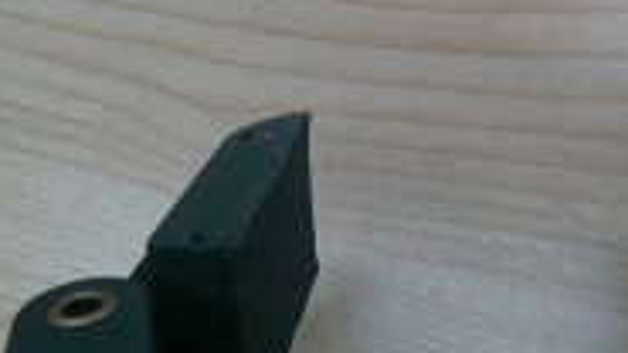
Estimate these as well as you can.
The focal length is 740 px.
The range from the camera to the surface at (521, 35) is 136 millimetres.
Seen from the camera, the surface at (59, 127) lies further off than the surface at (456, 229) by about 23 millimetres.
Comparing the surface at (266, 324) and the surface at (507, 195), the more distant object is the surface at (507, 195).
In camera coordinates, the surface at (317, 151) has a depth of 130 millimetres.
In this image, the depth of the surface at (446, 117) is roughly 130 millimetres.
